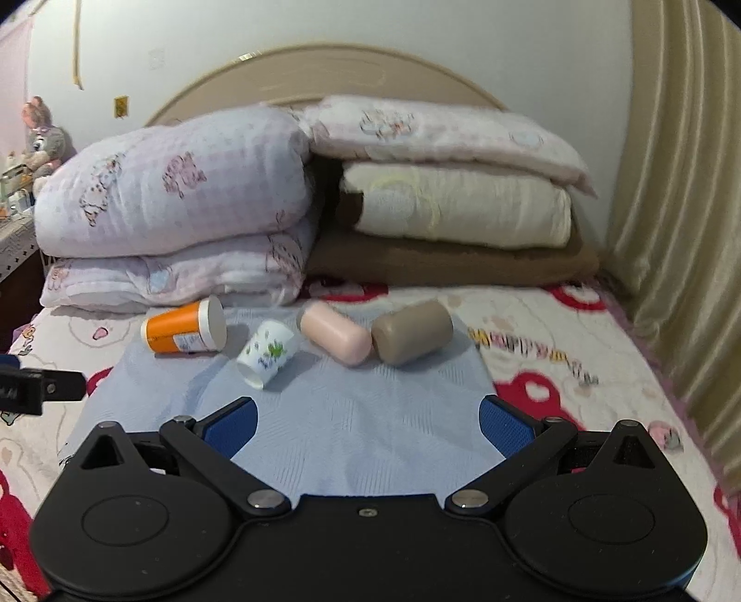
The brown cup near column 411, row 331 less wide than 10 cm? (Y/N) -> Y
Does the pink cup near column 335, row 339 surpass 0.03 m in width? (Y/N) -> Y
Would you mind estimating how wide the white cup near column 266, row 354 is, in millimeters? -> approx. 60 mm
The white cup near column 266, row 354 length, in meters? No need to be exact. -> approx. 0.10 m
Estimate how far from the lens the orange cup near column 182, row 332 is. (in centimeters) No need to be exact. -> approx. 47 cm
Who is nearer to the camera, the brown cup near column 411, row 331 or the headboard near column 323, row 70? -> the brown cup
